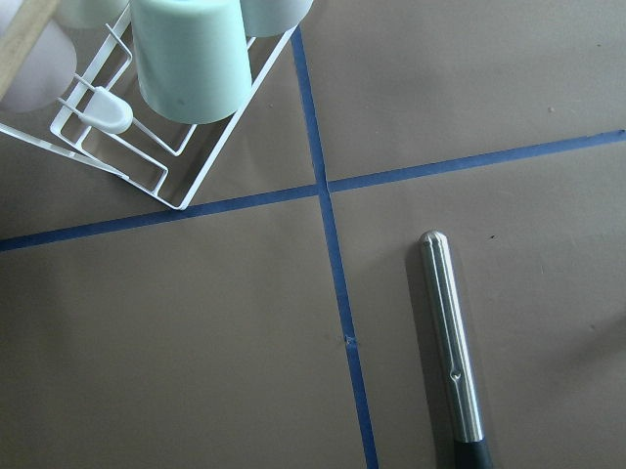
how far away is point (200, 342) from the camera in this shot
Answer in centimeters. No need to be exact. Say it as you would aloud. thirty-nine centimetres
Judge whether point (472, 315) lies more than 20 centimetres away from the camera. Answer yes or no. yes
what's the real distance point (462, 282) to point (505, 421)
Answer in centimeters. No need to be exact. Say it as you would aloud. twelve centimetres
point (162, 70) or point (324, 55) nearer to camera point (162, 70)
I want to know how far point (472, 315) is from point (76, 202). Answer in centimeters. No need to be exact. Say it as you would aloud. thirty-six centimetres
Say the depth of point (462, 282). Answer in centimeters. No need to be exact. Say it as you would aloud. thirty-nine centimetres
